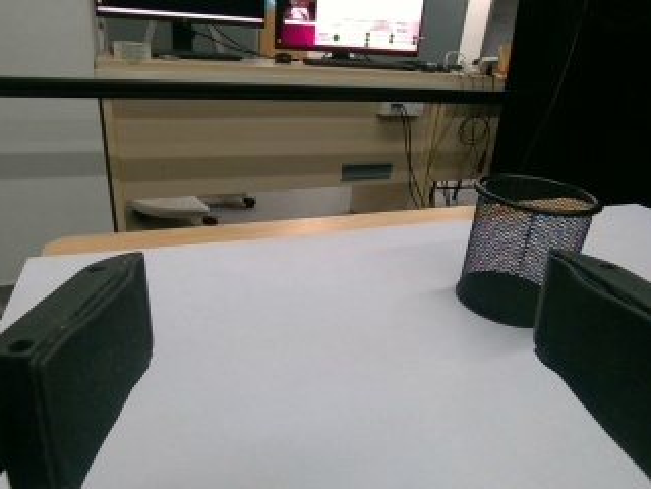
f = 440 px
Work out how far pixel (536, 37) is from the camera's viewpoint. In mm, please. About 1398 mm.
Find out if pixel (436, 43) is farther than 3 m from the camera yes
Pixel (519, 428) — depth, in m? Roughly 0.252 m.
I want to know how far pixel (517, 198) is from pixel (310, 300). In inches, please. Roughly 7.6 in.
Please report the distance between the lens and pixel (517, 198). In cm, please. Pixel (517, 198) sits about 37.7 cm away.
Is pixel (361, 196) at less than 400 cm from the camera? yes
